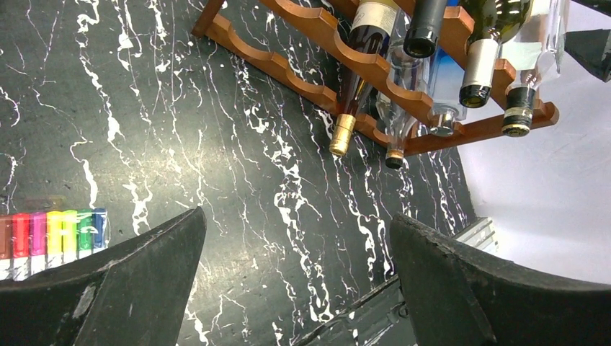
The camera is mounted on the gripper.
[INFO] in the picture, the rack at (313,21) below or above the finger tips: above
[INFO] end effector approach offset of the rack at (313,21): 283 millimeters
